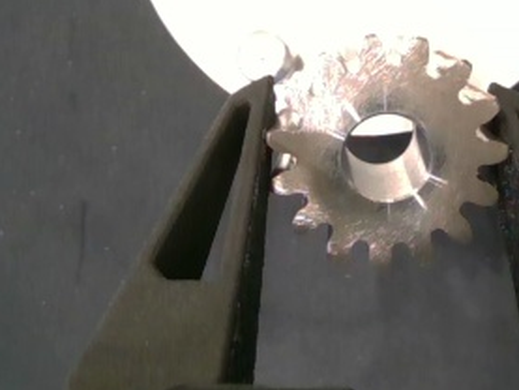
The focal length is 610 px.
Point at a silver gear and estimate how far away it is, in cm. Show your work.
Position in the image: (392, 79)
Endpoints: (374, 38), (399, 242)
Apparent span = √((399 - 374)² + (242 - 38)²) = 206 px
True span ≈ 3.6 cm
Distance = focal length · true span / apparent span = 610 · 3.6 / 206 = 10.7 cm
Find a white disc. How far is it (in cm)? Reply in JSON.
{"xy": [484, 0], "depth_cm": 17.0}
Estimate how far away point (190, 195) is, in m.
0.09
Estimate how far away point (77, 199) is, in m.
0.19
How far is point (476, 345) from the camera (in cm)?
19.0
